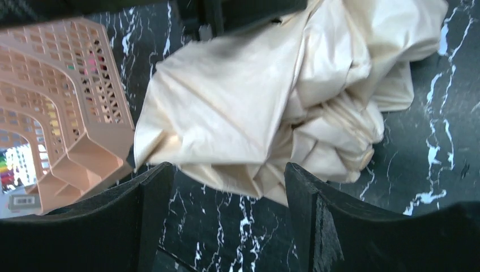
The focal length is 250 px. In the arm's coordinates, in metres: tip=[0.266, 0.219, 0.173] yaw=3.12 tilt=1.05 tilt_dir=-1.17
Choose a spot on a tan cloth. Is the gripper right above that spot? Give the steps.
Tan cloth: pixel (269, 96)
Spot straight below the gripper: (240, 166)
Offset right in the image ≈ 0.018 m
Offset up in the image ≈ 0.044 m
Image right, in the arm's axes = (cos(yaw), sin(yaw)) = (cos(3.12), sin(3.12)) = (-1.000, 0.022)
Image up, in the arm's axes = (-sin(yaw), cos(yaw)) = (-0.022, -1.000)
Move = offset right · image right + offset up · image up = 0.018 · (-1.000, 0.022) + 0.044 · (-0.022, -1.000) = (-0.019, -0.044) m
Goal = tip + move = (0.266, 0.219) + (-0.019, -0.044) = (0.247, 0.175) m
Distance to move = √((-0.019)² + (-0.044)²) = 0.048 m
Lined up (within 0.02 m)? 0.048 ≥ 0.02, so no
